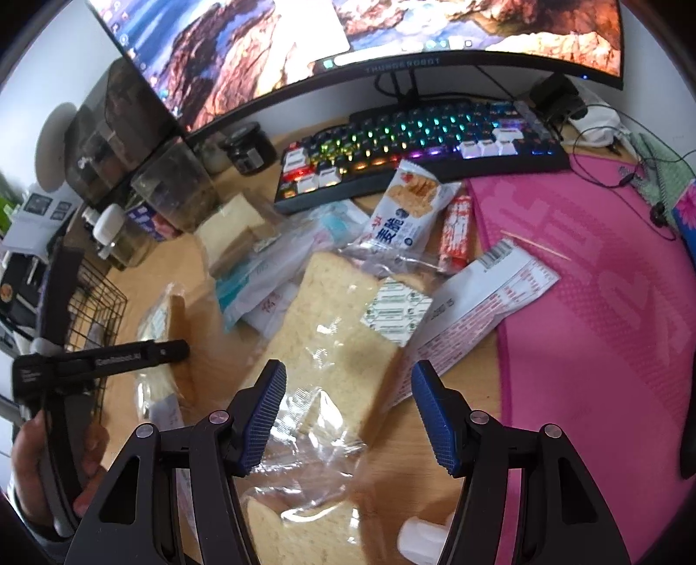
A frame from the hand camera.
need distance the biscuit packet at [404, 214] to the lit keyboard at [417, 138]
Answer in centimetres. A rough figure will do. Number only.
11
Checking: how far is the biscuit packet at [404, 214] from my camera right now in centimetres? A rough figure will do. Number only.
19
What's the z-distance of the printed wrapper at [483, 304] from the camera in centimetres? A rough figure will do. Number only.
15
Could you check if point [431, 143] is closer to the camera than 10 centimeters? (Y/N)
N
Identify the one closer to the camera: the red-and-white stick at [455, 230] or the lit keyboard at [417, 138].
red-and-white stick
